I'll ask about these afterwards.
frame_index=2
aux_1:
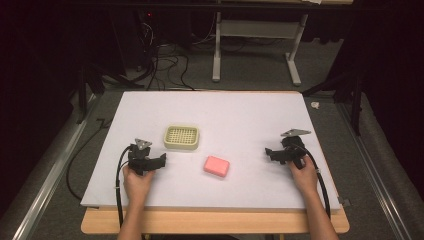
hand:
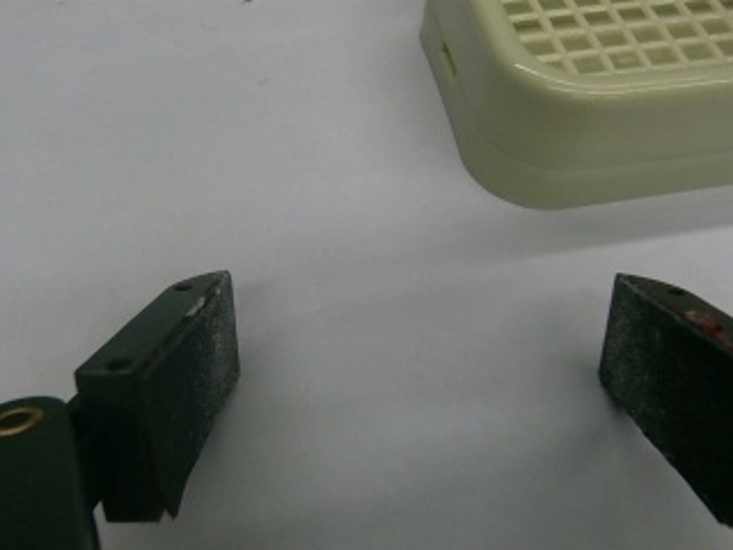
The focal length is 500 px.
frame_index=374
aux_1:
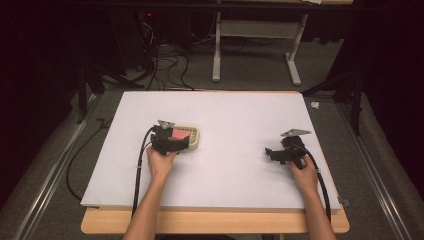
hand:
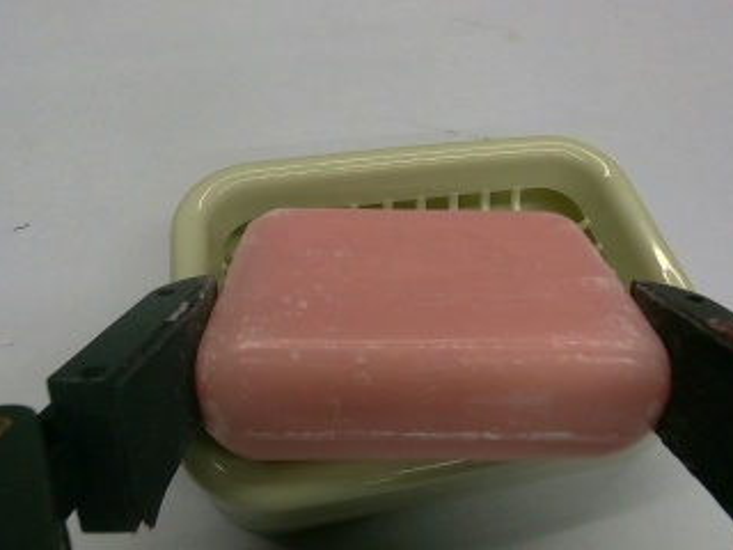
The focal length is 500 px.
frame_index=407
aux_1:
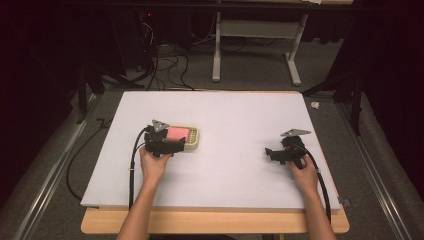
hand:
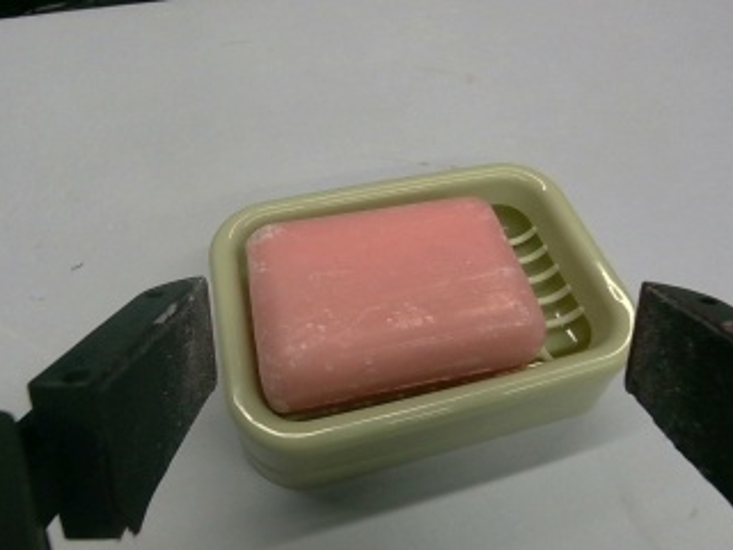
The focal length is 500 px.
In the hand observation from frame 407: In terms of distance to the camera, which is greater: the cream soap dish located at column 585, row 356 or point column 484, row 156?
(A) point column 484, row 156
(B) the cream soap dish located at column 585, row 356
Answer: (A) point column 484, row 156
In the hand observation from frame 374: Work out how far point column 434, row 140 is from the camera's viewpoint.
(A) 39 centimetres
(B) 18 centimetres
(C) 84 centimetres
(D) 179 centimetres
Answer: (B) 18 centimetres
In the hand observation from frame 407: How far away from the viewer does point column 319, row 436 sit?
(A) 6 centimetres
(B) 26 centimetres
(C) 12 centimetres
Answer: (C) 12 centimetres
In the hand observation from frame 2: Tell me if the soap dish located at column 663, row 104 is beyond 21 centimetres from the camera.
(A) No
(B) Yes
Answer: (A) No
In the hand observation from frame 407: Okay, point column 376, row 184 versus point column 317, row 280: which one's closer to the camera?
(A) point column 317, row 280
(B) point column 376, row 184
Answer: (A) point column 317, row 280
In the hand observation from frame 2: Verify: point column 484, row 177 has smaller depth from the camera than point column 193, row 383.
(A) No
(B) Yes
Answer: (A) No
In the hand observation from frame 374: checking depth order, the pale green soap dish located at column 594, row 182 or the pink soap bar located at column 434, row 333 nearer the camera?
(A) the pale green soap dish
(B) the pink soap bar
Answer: (B) the pink soap bar
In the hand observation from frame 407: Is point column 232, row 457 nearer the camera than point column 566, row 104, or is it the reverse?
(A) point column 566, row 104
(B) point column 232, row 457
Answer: (B) point column 232, row 457
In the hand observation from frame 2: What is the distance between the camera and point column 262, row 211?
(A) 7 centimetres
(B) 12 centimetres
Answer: (B) 12 centimetres
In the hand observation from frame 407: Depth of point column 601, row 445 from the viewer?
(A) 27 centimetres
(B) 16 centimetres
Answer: (B) 16 centimetres
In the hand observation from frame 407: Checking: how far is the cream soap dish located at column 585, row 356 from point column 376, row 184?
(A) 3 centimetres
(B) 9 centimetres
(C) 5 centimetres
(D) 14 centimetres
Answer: (B) 9 centimetres
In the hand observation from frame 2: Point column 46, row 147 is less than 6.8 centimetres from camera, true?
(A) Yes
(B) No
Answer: (B) No
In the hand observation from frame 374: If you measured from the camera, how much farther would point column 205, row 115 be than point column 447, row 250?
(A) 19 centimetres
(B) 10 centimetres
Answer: (B) 10 centimetres
